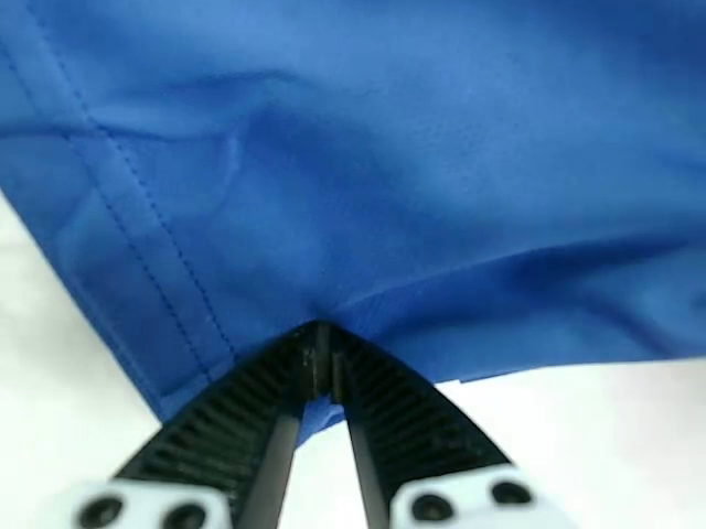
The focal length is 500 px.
is the spot at pixel x=573, y=391 behind the blue shirt at x=419, y=166 depth-wise
Answer yes or no. -> Yes
is the spot at pixel x=501, y=423 behind the spot at pixel x=222, y=146 depth-wise
Answer yes or no. -> Yes
i need the depth for the spot at pixel x=481, y=305
Answer in cm. -> 12
Estimate the true distance between the spot at pixel x=481, y=305 and the blue shirt at x=419, y=166. Answer in cm. -> 4
What's the range from the camera to the spot at pixel x=278, y=222, in cm? -> 11
Can you tell if the spot at pixel x=403, y=303 is more than 28 centimeters away from the camera? Answer yes or no. -> No
